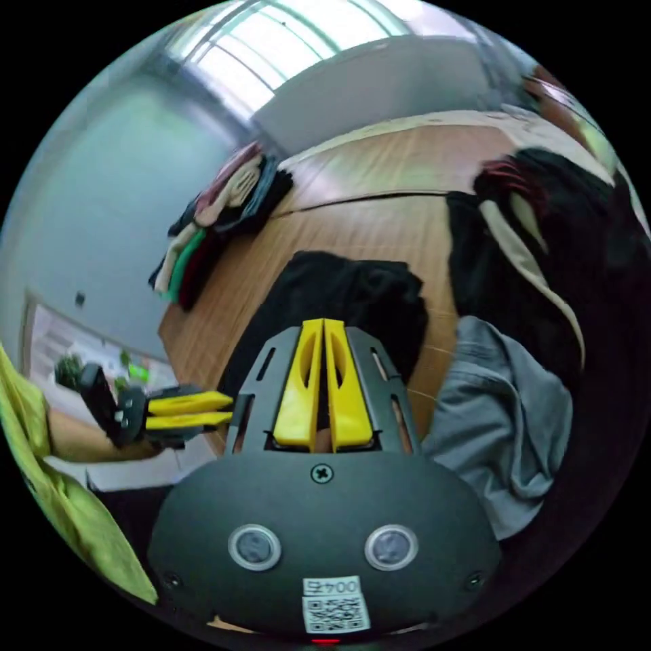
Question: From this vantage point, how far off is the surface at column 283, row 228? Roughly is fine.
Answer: ~48 cm

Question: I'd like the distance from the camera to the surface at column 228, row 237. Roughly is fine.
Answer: ~69 cm

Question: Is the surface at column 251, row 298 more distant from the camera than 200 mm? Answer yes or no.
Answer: yes

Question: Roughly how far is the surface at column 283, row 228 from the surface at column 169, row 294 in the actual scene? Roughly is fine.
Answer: ~51 cm

